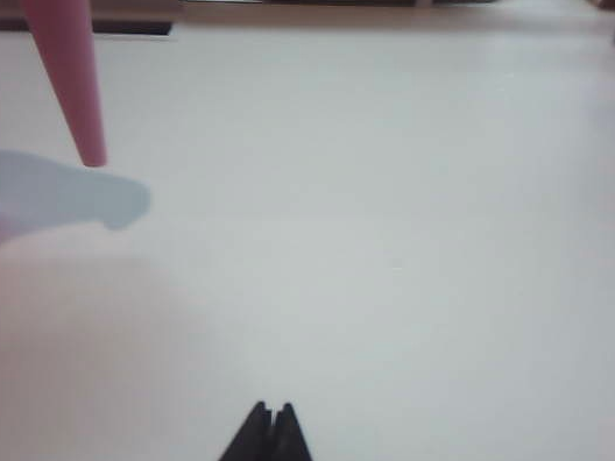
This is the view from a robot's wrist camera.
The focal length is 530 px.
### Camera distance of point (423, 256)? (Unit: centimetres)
Approximately 31.7 cm

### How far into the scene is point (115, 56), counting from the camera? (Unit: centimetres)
Approximately 56.2 cm

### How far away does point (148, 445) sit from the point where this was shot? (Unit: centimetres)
Approximately 22.5 cm

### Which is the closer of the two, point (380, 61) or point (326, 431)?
Point (326, 431)

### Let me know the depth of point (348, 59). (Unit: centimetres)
Approximately 57.0 cm

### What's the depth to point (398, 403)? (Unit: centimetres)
Approximately 23.9 cm

